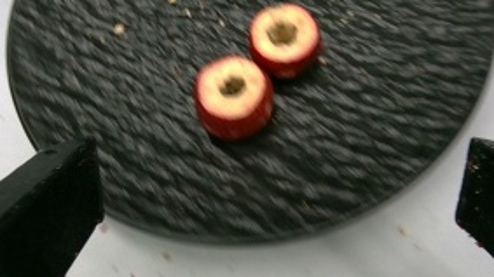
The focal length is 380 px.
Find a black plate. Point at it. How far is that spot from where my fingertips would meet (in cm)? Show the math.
Where the fingertips would meet: at (273, 143), depth ≈ 11.2 cm
Black plate: at (398, 87), depth ≈ 14.7 cm
Ahead = object depth - fingertip depth = 14.7 - 11.2 = 3.5 cm
Right of the fingertips ≈ 5.1 cm
Down from the fingertips ≈ -2.0 cm
Straight-line distance = √(ahead² + right² + down²) = √(3.5² + 5.1² + (-2.0)²) = 6.5 cm
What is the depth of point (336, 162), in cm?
13.8
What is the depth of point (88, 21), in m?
0.177
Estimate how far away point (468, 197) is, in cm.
8.6
